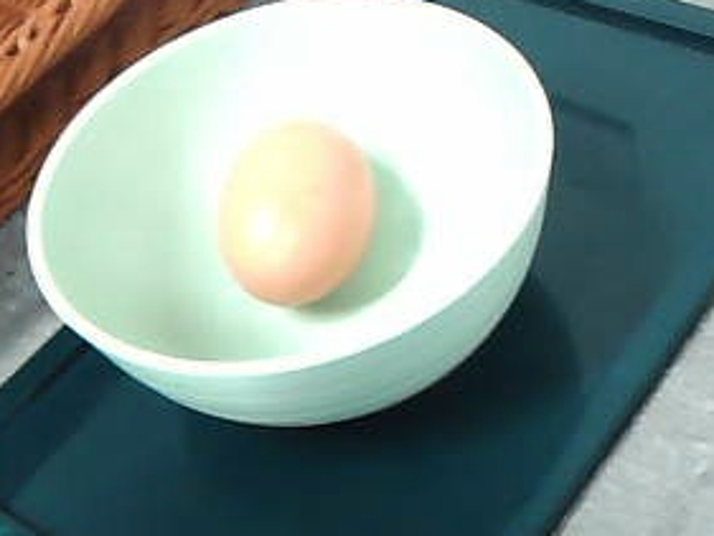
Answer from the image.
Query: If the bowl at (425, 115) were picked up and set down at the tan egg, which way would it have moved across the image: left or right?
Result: left
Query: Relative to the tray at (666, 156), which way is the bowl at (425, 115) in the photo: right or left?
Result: left
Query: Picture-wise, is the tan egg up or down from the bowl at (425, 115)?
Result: down
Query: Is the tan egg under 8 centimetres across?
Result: yes
